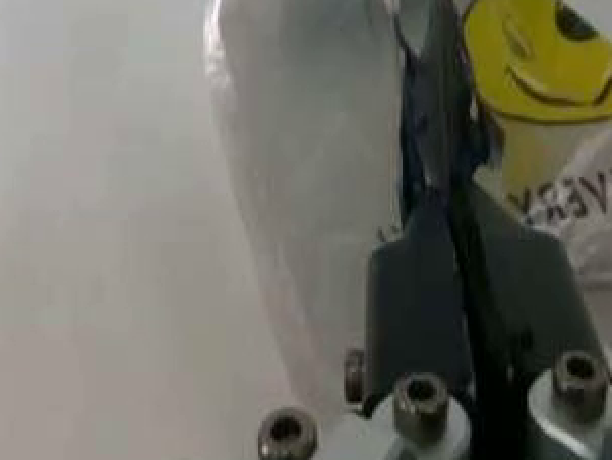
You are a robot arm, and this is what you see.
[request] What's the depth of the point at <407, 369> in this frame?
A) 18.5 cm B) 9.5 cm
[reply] B
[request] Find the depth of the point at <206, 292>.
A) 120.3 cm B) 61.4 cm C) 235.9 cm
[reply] B
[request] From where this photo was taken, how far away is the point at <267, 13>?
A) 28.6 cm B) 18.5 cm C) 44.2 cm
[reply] C
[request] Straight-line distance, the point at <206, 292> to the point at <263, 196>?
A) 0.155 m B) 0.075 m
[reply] A
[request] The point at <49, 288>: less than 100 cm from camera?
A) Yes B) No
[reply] A
